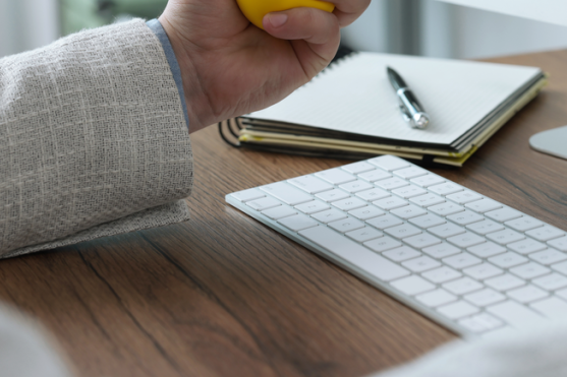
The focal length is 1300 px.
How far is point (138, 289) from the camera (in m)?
0.670
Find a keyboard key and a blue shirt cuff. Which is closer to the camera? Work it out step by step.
Keyboard key: pixel (355, 253), depth ≈ 68.8 cm
Blue shirt cuff: pixel (171, 62), depth ≈ 76.6 cm
Depths: 68.8 < 76.6
Closer to the camera: keyboard key
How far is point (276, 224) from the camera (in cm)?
73.1
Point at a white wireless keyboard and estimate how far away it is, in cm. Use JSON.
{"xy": [439, 246], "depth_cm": 69.3}
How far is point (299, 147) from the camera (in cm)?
84.6
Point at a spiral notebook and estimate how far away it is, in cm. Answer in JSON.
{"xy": [376, 115], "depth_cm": 87.6}
